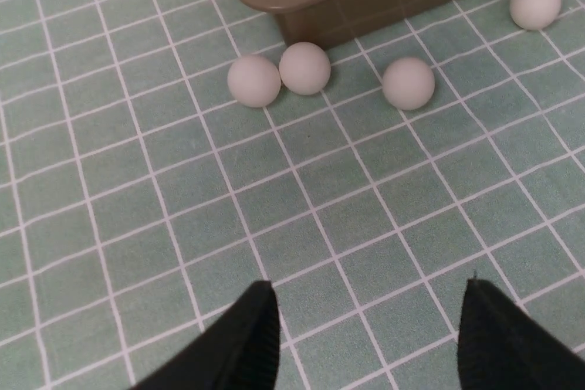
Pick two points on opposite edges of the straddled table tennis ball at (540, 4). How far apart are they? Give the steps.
True size ≈ 3.9 cm
Edges: (510, 4), (561, 4)
Size in pixels = 561 − 510 = 51 px
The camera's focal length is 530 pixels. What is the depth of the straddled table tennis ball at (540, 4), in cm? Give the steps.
Depth = focal length × true size / size in pixels = 530 × 3.9 / 51 = 40.5 cm
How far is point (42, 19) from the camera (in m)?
0.473
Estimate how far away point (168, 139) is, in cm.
40.9
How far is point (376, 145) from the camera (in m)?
0.402
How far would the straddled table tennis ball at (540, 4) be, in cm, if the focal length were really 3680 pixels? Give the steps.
Depth = focal length × true size / size in pixels = 3680 × 3.9 / 51 = 281.4 cm
